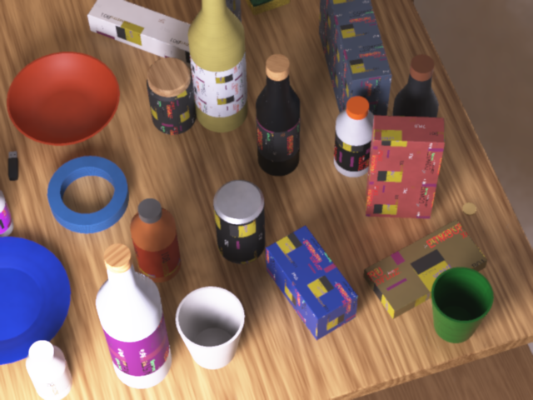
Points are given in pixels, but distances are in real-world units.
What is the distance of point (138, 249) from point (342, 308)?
0.277 meters

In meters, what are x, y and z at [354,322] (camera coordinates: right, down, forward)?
(0.117, 0.164, 1.748)

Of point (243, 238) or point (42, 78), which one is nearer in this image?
point (243, 238)

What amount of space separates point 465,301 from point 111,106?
1.911ft

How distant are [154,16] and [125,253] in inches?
23.47

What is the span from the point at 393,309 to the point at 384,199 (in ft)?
0.509

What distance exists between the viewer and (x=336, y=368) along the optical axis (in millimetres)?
1716

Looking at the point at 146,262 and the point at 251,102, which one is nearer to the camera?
the point at 146,262

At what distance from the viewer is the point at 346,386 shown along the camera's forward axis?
1.704 meters

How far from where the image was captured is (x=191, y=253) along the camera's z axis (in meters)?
1.803

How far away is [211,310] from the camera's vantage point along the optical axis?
1710 millimetres

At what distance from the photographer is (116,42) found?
1985 millimetres

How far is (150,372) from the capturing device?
1.669 meters

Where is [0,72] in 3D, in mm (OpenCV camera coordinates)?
(-398, -191, 1960)

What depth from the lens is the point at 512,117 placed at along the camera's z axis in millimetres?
2287

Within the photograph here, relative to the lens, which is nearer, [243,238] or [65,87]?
[243,238]

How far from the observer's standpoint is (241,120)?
190.0cm
